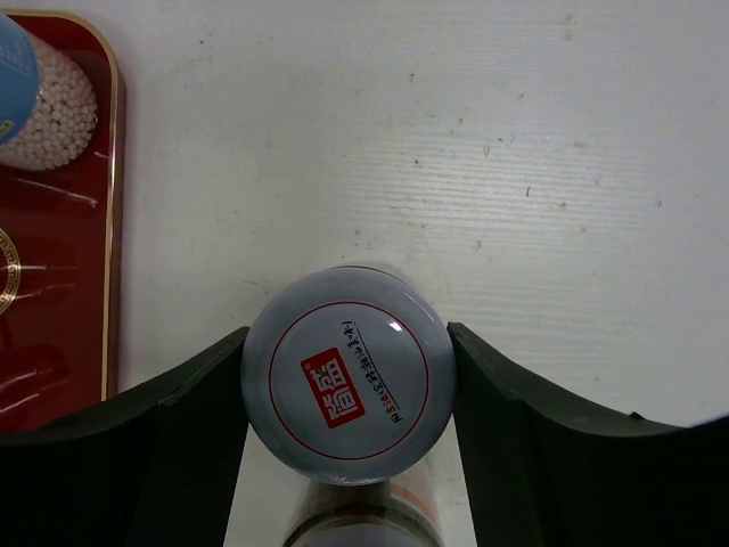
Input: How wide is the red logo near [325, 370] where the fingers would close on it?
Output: About 1.1 cm.
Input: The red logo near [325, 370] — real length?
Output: Estimated 2.0 cm.
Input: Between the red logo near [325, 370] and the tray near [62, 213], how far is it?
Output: The distance is about 18.1 cm.
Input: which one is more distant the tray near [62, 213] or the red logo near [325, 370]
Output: The tray, by depth.
